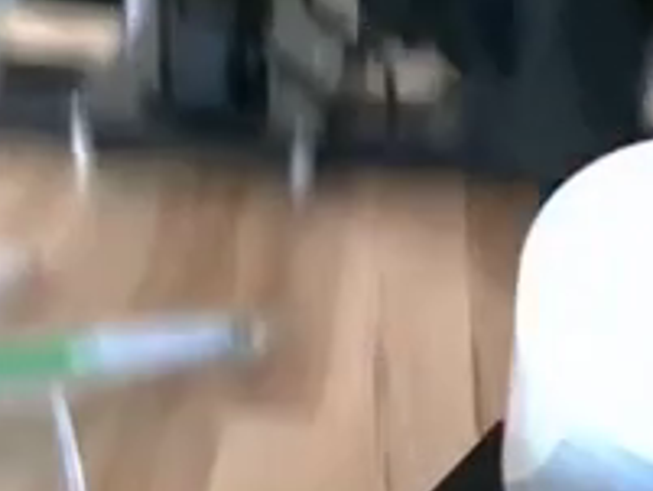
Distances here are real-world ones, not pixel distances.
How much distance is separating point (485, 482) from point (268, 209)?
437mm

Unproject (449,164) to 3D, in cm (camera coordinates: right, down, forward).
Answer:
(6.7, -4.3, 55.8)

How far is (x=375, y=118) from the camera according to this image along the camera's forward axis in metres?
0.569

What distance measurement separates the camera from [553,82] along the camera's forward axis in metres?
0.135

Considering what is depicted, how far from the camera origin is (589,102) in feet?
0.436

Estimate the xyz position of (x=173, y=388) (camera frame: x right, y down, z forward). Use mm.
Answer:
(-54, 52, 397)

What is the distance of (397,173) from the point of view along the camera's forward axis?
56.2 centimetres

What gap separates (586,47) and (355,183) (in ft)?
1.358

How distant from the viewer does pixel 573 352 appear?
0.062m

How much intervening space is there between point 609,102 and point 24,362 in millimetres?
301

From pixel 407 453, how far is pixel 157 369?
0.100 meters

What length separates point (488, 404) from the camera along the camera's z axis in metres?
0.395

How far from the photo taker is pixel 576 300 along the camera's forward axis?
0.065 meters

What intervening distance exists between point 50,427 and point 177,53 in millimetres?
238

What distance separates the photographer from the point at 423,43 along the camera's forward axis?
0.551ft

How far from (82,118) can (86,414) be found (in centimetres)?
21.2

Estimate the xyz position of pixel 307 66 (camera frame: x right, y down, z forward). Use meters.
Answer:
(-0.008, -0.095, 0.581)

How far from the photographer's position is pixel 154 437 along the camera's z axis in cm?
37.4
